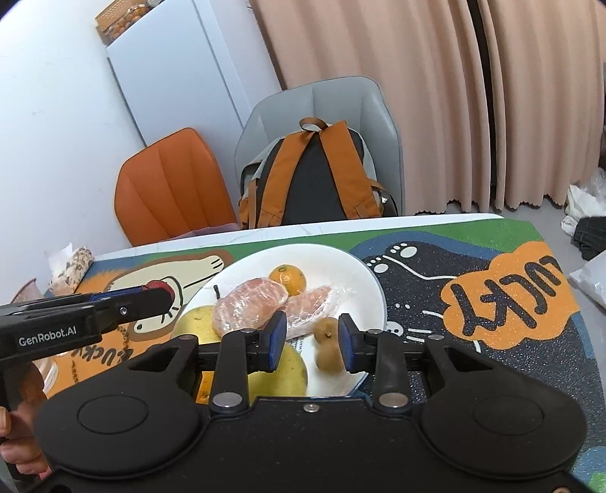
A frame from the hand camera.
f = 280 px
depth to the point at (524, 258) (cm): 23.9
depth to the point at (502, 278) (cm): 23.3
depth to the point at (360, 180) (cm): 56.5
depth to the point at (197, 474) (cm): 3.4
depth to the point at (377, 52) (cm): 100.5
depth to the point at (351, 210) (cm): 56.7
